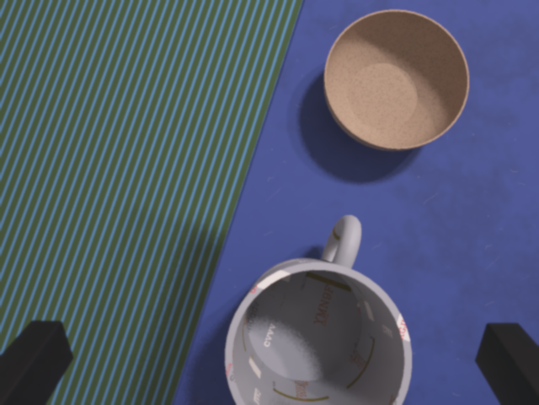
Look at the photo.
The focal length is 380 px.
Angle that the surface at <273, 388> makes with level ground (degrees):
89
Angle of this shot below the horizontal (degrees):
84
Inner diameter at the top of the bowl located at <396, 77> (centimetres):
8
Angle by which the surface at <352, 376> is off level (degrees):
89
